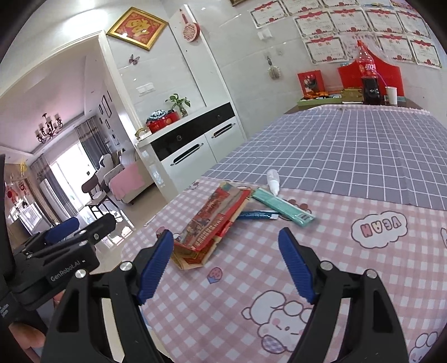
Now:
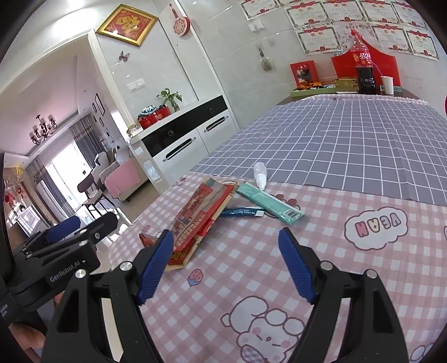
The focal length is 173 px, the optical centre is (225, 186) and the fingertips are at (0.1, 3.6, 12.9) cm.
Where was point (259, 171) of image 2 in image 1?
[272, 177]
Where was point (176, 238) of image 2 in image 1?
[194, 239]
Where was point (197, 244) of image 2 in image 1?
[215, 244]
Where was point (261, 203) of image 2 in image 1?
[275, 207]
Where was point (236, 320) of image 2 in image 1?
[256, 313]
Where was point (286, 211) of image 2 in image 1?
[299, 214]
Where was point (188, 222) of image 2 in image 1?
[206, 224]
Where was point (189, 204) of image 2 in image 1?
[206, 207]
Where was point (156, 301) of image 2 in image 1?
[175, 299]
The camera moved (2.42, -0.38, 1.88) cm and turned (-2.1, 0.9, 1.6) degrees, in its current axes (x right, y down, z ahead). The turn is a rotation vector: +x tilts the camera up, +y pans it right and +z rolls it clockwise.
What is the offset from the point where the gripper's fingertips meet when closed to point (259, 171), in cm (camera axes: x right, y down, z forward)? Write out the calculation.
Match in image 1: (272, 177)
Lens distortion: too large to triangulate
Estimated depth ≈ 30.4 cm
Right of the camera ≈ 6.1 cm
Down from the camera ≈ -2.8 cm
From the fingertips = (right, down, depth) - fingertips = (6.1, -2.8, 30.4) - (0.1, 3.6, 12.9) = (6.0, -6.4, 17.5) cm
Would the fingertips close on that exact spot? no
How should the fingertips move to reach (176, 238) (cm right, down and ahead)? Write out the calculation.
Match in image 1: (194, 239)
Lens distortion: too large to triangulate
Estimated depth ≈ 25.4 cm
Right of the camera ≈ -7.7 cm
Down from the camera ≈ 8.1 cm
From the fingertips = (right, down, depth) - fingertips = (-7.7, 8.1, 25.4) - (0.1, 3.6, 12.9) = (-7.8, 4.5, 12.5) cm
Would the fingertips close on that exact spot? no
